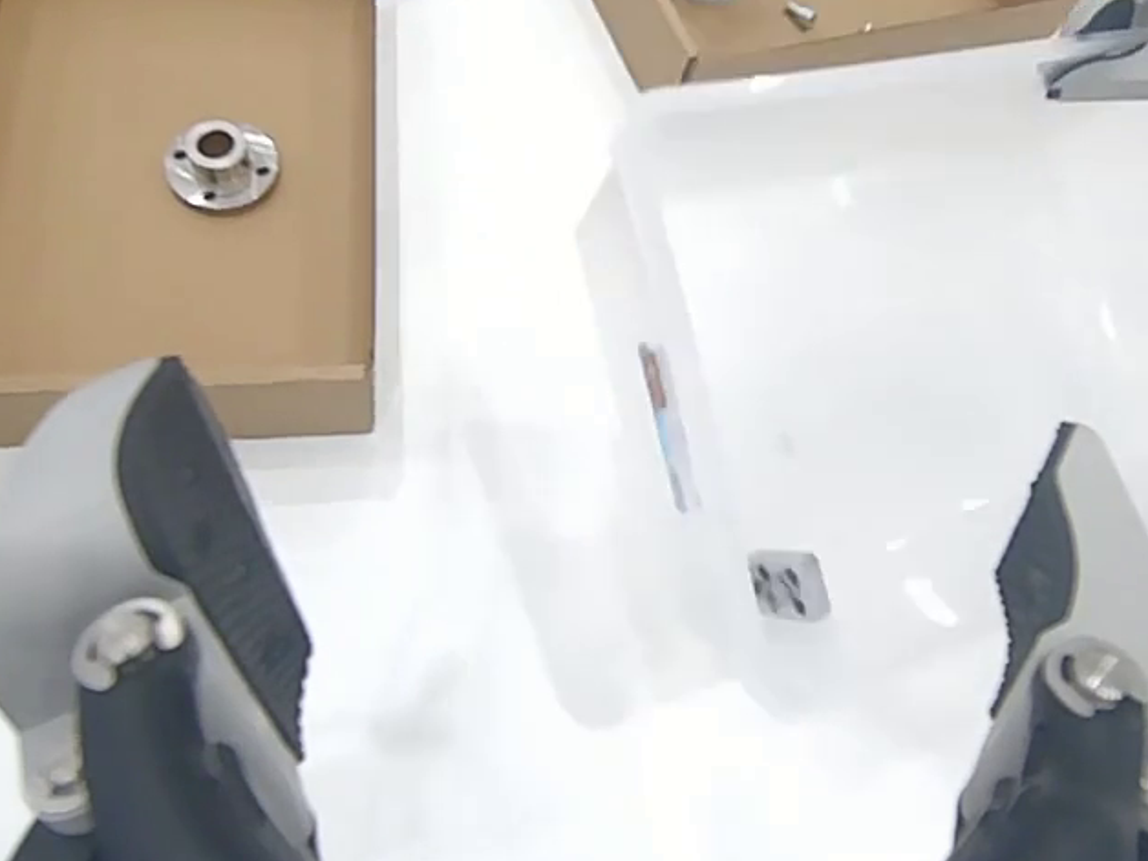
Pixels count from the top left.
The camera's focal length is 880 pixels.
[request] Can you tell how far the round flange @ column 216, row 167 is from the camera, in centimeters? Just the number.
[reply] 44.2
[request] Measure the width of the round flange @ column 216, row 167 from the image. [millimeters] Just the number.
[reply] 58
